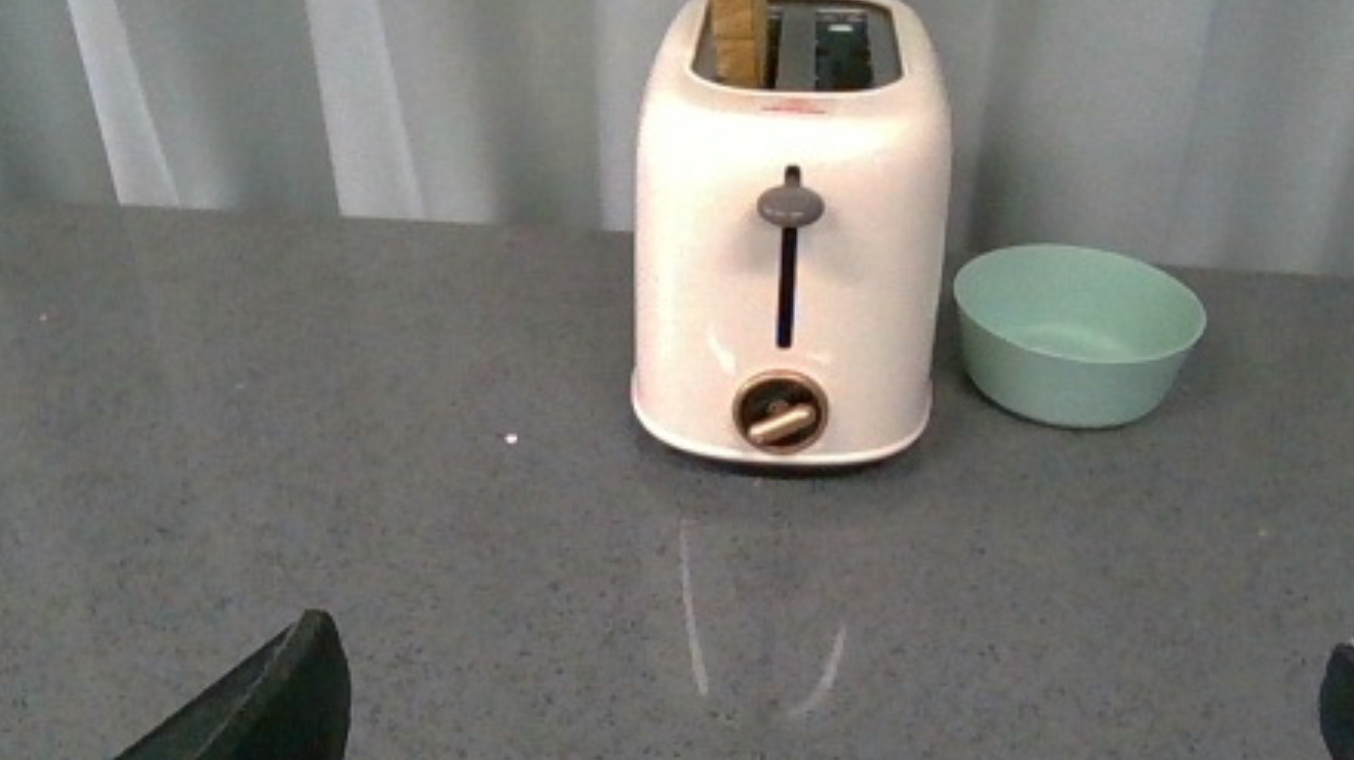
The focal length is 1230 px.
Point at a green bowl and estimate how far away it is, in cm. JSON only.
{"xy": [1097, 309], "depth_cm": 65.1}
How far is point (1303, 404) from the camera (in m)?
0.613
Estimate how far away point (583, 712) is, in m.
0.426
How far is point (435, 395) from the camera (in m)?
0.607
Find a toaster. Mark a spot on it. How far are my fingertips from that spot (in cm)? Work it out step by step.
Where the fingertips would meet: pixel (823, 664), depth ~ 10.2 cm
Toaster: pixel (795, 195), depth ~ 44.9 cm
Ahead = object depth - fingertip depth = 44.9 - 10.2 = 34.7 cm
Right of the fingertips ~ 2.0 cm
Down from the fingertips ~ -9.8 cm
Straight-line distance = sqrt(ahead**2 + right**2 + down**2) = sqrt(34.7**2 + 2.0**2 + (-9.8)**2) = 36.1 cm
